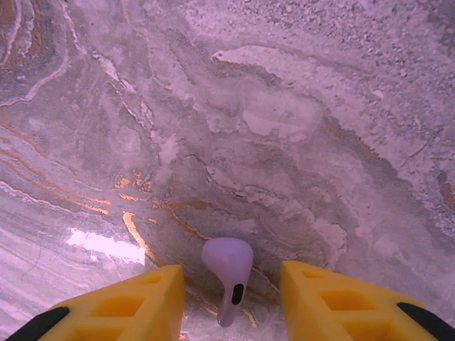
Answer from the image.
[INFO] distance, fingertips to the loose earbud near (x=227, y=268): 0.010 meters
